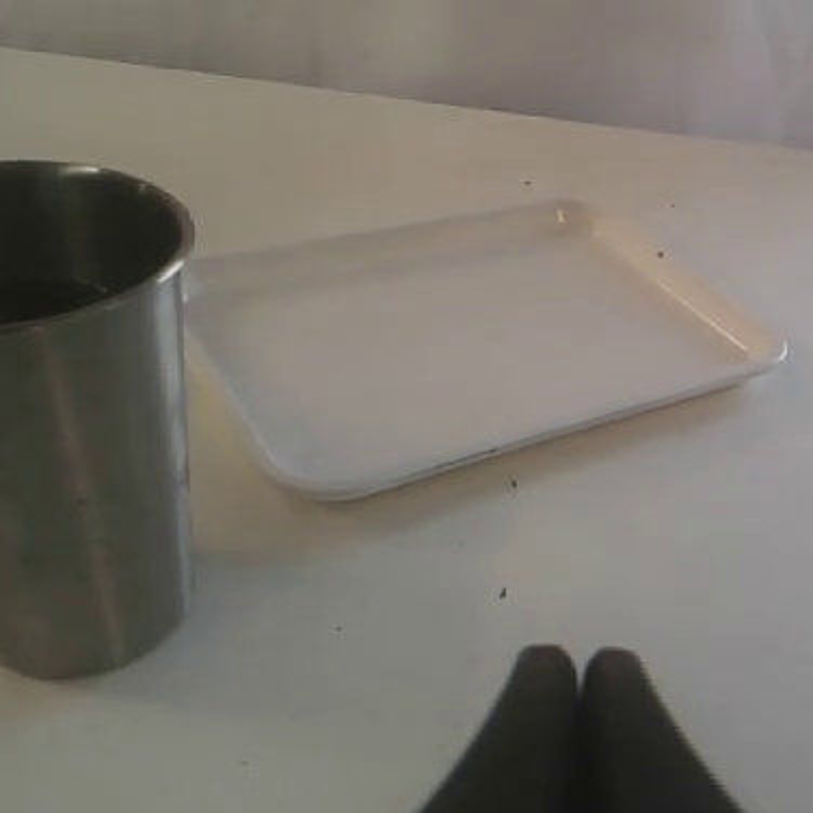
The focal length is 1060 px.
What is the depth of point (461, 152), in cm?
66.0
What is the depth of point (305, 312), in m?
0.482
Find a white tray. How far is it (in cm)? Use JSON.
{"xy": [381, 357], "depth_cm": 45.8}
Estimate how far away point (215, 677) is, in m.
0.311
